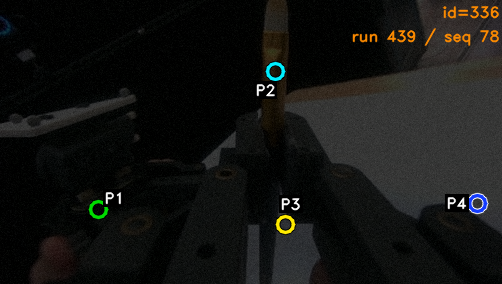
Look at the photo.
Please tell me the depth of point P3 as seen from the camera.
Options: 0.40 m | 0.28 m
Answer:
0.28 m
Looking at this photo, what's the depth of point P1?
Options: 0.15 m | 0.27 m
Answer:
0.15 m
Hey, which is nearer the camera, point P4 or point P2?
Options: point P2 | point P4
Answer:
point P2
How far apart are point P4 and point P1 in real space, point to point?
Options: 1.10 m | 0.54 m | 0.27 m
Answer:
0.27 m
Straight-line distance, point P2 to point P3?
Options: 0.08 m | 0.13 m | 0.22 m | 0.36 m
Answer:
0.22 m
